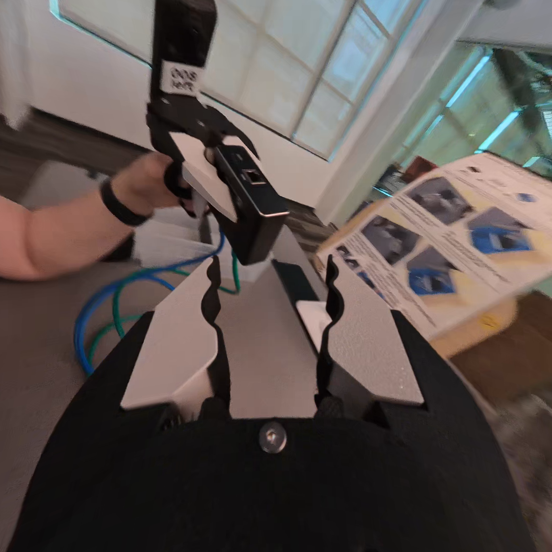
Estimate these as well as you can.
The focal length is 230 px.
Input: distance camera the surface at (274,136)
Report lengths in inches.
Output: 113.1
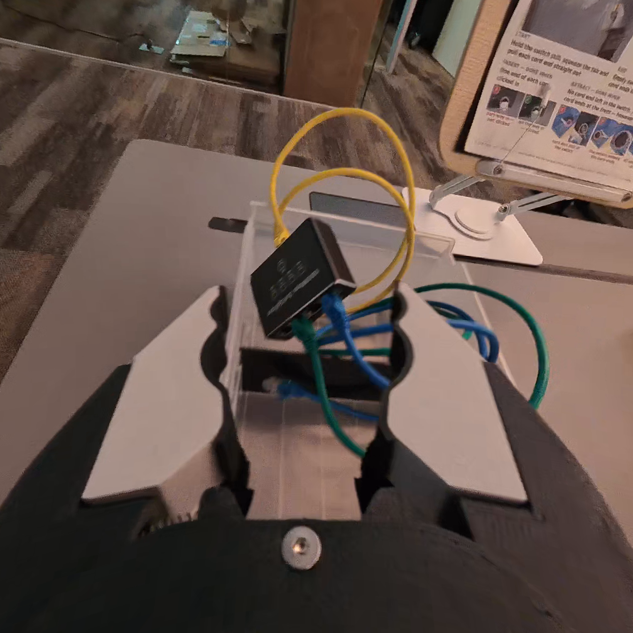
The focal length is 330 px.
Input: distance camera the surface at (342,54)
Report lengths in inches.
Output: 89.2
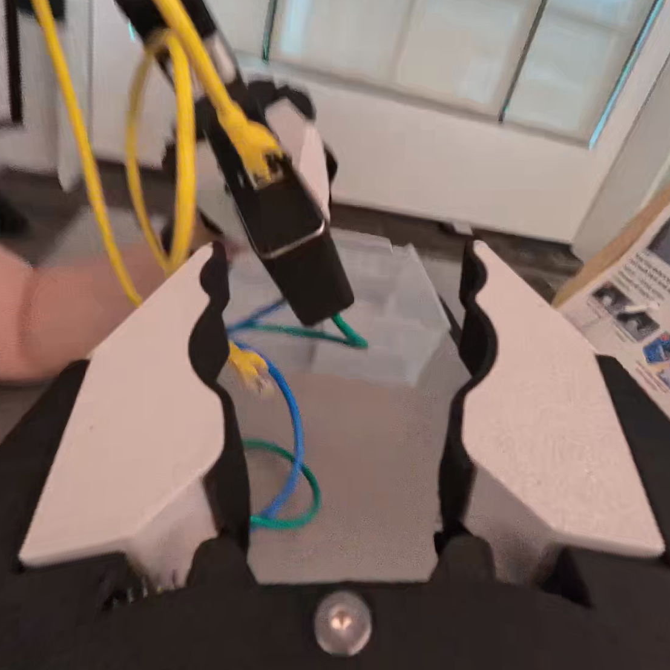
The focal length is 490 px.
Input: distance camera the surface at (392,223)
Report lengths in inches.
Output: 124.3
